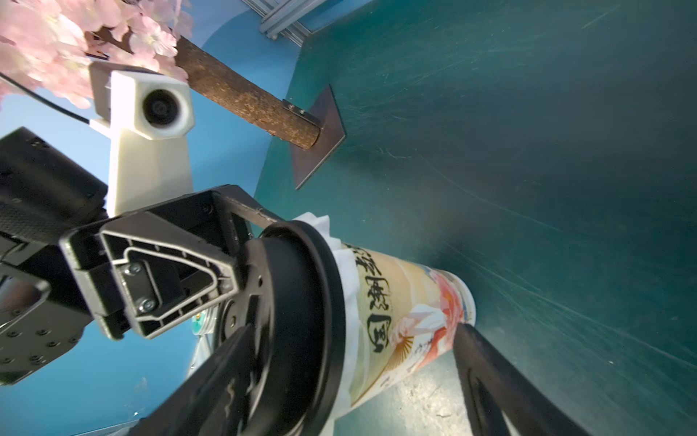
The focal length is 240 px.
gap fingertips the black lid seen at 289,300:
2.9 centimetres
